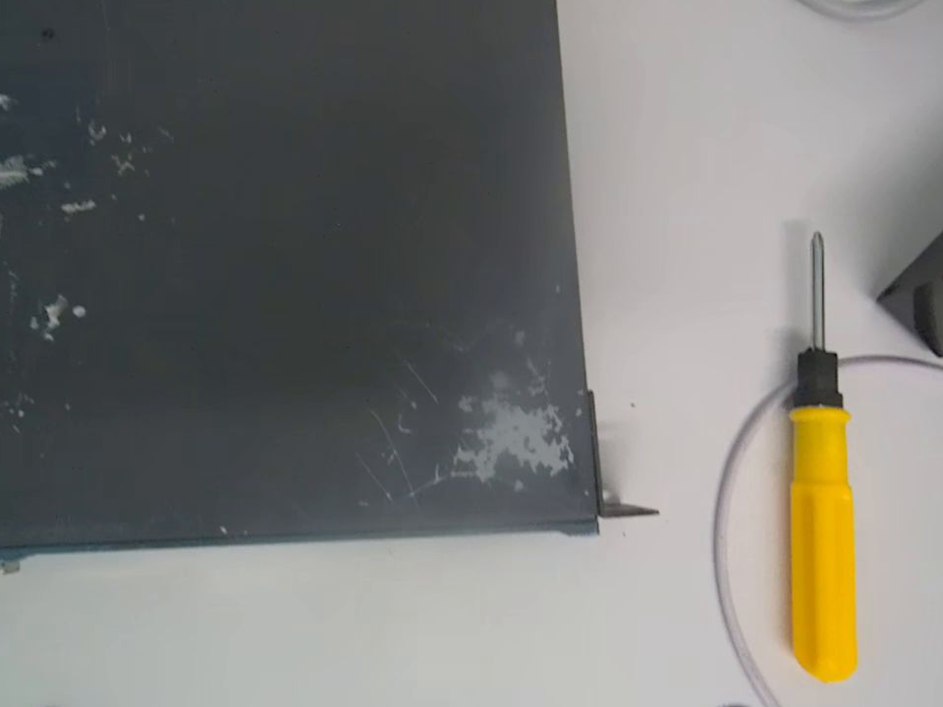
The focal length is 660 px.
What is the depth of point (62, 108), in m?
0.253
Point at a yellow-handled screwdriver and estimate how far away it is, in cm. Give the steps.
Pixel: (821, 461)
Opposite edges: (816, 233), (825, 680)
Size in the image = sqrt((825 - 816)**2 + (680 - 233)**2) = 447 px
Actual size ~ 16.4 cm
Depth = focal length * actual size / size in the image = 660 * 16.4 / 447 = 24.2 cm
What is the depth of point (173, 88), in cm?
25.1
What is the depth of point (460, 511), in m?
0.225
